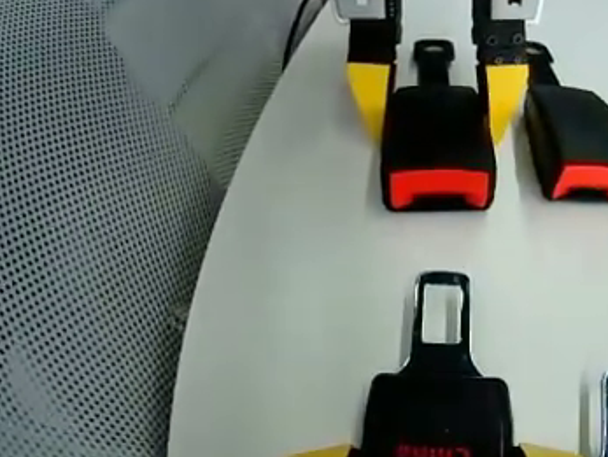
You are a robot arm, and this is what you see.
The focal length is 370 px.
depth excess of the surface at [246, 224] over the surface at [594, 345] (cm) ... 8
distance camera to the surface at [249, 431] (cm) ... 13
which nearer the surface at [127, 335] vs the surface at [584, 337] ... surface at [584, 337]
